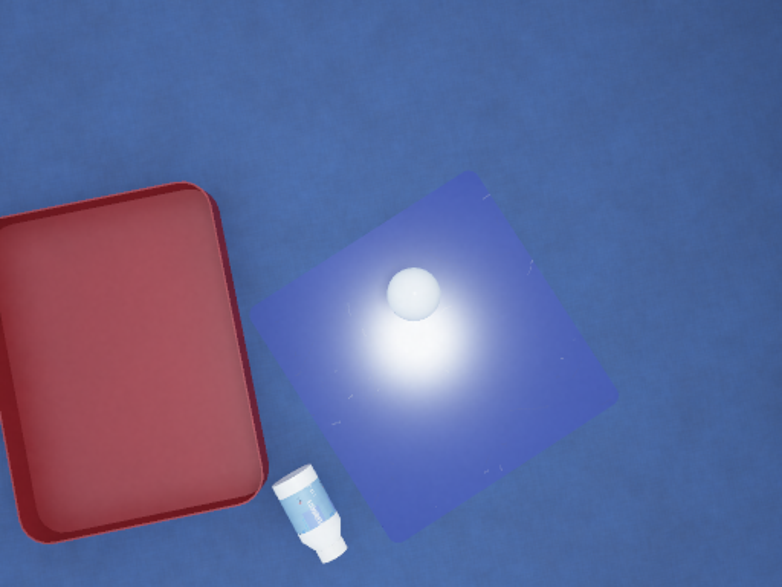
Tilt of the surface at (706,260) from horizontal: 0°
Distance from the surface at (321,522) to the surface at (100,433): 26.1 centimetres
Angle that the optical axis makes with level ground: 88°
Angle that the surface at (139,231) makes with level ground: 0°
